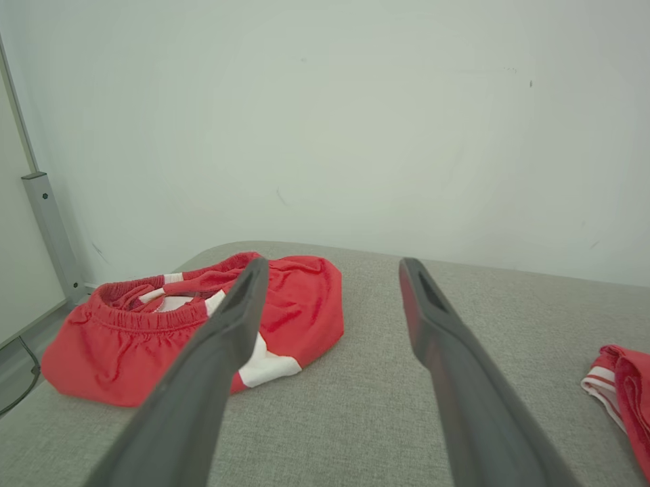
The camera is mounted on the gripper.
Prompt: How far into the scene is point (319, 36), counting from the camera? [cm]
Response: 47.1 cm

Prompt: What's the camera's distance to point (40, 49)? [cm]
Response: 55.4 cm

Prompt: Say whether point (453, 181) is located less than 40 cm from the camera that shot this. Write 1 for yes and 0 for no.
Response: 0

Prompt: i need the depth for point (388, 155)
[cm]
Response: 52.4 cm

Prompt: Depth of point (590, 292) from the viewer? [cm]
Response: 37.0 cm

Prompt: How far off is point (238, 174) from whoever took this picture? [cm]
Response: 58.5 cm

